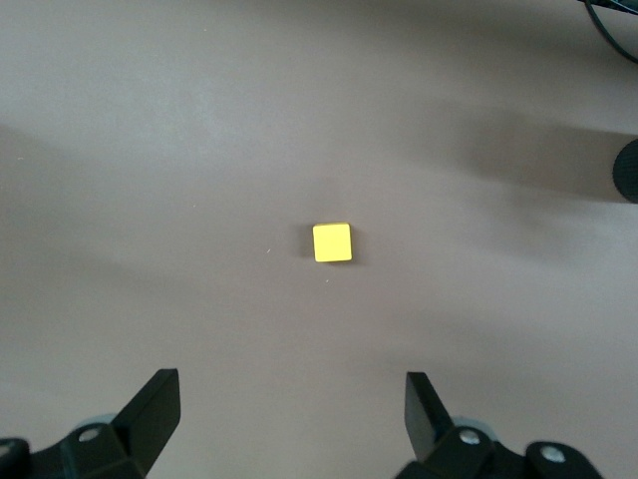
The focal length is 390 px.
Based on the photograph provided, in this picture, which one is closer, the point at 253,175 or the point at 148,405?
the point at 148,405

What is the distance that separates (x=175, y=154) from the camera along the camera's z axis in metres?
0.571

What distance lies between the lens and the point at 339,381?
595 mm

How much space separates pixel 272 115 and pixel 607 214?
19.81 inches

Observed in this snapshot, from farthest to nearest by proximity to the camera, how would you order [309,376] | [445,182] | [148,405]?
1. [309,376]
2. [445,182]
3. [148,405]

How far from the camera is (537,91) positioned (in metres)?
0.536

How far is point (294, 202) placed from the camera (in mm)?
570

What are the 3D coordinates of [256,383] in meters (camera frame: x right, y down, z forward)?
(-0.101, 0.223, 0.602)

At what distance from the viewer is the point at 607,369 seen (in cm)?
57.2

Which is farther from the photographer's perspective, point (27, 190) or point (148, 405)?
point (27, 190)

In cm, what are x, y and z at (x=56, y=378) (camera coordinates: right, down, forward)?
(-42.9, 22.3, 61.8)

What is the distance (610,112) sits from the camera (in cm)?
53.4

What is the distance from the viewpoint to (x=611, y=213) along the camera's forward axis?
1.801 feet

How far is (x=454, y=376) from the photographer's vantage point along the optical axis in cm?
58.5

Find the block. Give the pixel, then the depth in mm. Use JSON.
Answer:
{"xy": [331, 242], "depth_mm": 526}

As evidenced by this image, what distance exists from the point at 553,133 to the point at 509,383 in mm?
374

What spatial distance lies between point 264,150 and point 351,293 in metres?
0.248

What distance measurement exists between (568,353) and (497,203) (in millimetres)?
252
